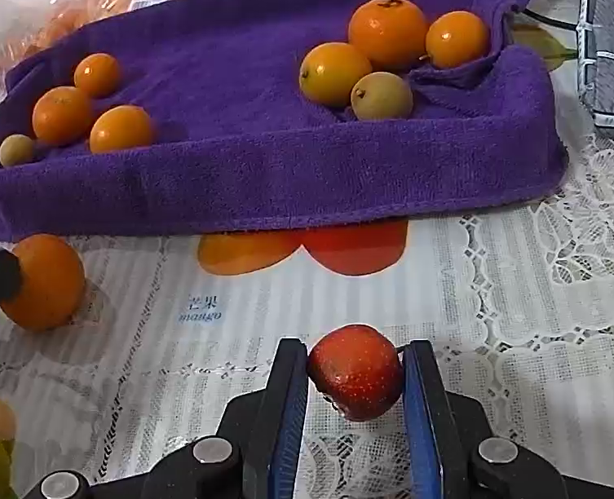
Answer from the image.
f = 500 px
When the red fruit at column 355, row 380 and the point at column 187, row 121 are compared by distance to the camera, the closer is the red fruit at column 355, row 380.
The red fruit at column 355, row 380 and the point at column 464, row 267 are 71 millimeters apart.
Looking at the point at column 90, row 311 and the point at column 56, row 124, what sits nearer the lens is the point at column 90, row 311.
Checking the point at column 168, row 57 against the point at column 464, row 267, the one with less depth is the point at column 464, row 267.
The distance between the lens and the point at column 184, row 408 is 152 millimeters.
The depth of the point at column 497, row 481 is 69 millimeters.
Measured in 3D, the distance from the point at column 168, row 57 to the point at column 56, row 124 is 110 millimeters.
